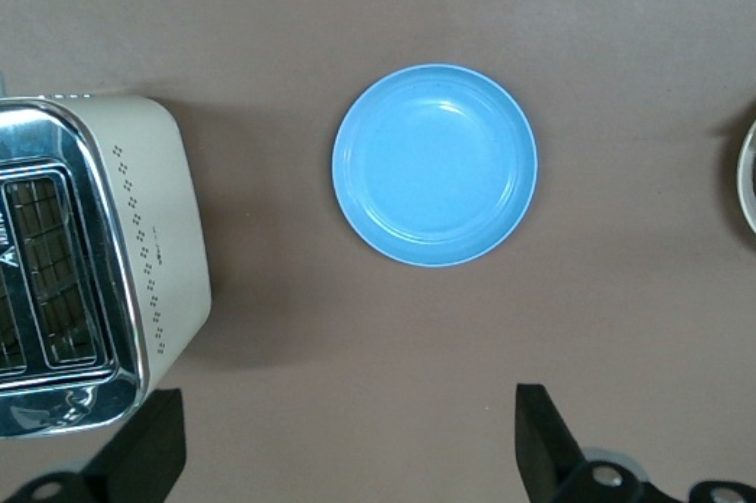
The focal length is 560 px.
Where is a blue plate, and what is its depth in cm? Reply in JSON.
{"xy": [434, 151], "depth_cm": 55.2}
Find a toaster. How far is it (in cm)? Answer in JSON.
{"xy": [68, 288], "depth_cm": 41.6}
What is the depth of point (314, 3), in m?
0.535
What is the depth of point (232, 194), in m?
0.566
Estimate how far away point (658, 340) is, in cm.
60.0
